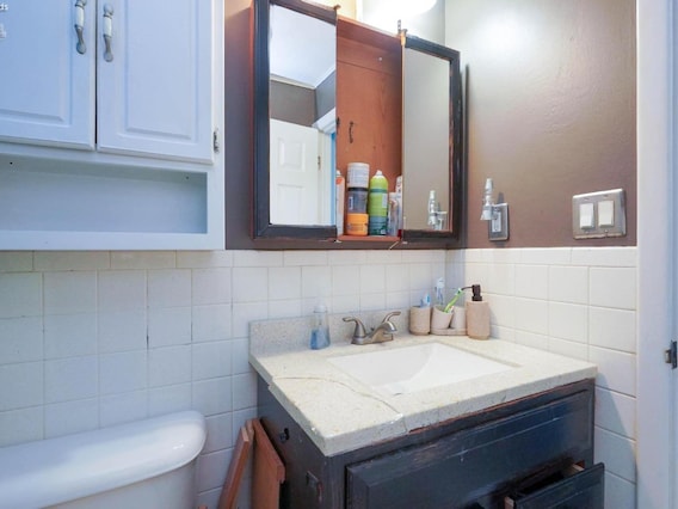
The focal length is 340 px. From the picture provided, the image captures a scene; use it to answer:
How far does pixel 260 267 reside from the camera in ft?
3.60

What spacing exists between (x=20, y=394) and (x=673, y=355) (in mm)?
1588

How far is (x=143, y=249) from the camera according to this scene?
31.7 inches

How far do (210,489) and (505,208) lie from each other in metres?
1.32

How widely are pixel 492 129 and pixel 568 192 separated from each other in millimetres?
387

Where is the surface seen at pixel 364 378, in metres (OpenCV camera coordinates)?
(0.08, 0.39, 1.06)

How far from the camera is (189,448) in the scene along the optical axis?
2.73ft

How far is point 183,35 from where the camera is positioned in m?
0.83

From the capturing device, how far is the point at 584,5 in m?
0.99

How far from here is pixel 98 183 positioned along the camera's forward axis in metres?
0.87

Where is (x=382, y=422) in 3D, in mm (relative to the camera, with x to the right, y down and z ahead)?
(81, 310, 627)

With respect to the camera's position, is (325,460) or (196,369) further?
(196,369)

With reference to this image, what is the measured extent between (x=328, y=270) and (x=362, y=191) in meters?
0.30

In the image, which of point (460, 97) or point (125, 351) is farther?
point (460, 97)

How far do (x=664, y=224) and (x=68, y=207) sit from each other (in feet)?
4.77

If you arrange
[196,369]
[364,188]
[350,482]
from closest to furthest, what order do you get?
[350,482] → [196,369] → [364,188]

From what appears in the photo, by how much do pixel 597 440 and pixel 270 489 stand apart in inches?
36.0

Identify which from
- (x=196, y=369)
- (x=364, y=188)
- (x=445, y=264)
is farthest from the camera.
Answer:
(x=445, y=264)

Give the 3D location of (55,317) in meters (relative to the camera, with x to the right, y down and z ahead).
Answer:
(-0.71, 0.16, 0.86)

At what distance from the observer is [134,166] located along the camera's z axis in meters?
0.82

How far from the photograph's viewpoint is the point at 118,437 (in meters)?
0.85

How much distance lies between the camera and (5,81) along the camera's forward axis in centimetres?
67

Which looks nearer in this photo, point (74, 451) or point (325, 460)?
point (325, 460)
